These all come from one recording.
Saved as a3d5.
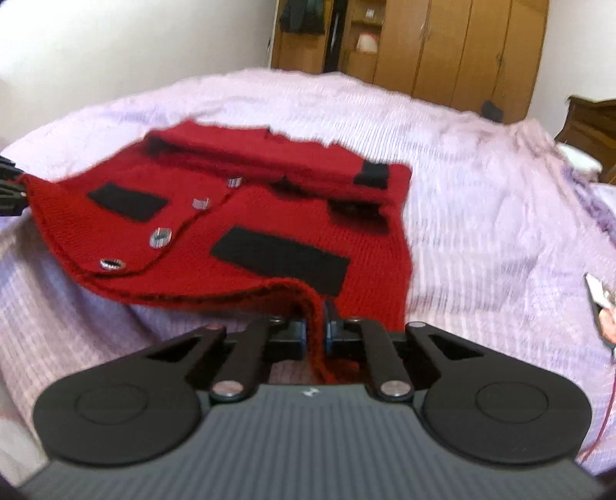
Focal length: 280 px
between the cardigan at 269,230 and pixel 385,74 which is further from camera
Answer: pixel 385,74
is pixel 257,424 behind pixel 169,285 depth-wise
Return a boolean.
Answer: false
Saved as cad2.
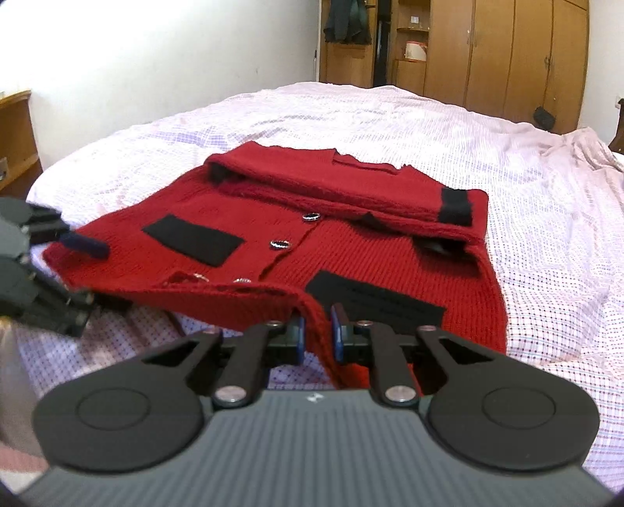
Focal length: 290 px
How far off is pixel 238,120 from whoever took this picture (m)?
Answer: around 0.75 m
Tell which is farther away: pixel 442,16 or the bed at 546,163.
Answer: pixel 442,16
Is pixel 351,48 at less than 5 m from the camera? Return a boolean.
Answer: true
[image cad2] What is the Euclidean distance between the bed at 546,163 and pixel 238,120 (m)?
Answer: around 0.87 m
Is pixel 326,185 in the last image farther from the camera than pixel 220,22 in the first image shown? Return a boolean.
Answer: false
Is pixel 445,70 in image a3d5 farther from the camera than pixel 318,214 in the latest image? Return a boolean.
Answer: true
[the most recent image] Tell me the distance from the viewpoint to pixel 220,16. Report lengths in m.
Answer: around 1.76 m
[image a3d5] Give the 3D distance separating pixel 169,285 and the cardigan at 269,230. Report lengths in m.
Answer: around 0.12 m
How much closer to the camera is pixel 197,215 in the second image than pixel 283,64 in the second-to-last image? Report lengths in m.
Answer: 2.76 m
